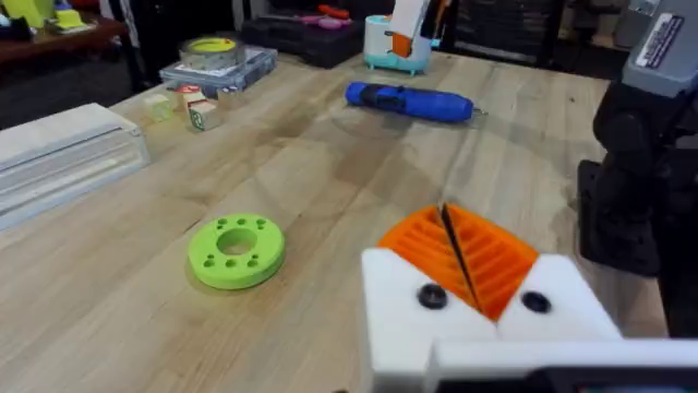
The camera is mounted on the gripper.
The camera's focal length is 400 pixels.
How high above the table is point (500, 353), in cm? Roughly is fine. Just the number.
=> 22
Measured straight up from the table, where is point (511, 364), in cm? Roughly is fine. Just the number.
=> 22
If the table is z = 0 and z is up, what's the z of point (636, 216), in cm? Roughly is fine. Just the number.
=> 2
